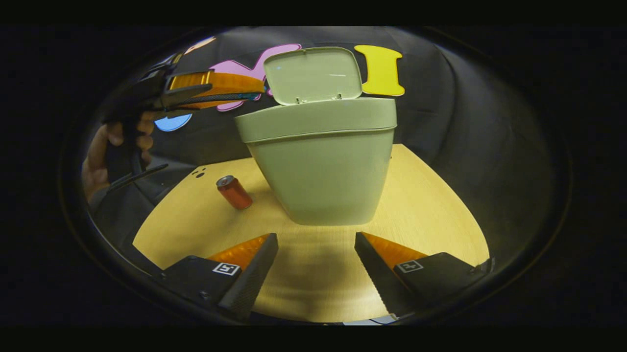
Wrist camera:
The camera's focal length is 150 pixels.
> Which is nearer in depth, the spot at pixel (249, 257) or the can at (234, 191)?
spot at pixel (249, 257)
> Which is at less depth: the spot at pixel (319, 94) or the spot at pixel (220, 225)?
spot at pixel (319, 94)
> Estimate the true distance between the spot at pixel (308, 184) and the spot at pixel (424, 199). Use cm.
31
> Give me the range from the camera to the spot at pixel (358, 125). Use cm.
15
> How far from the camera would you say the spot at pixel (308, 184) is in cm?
23
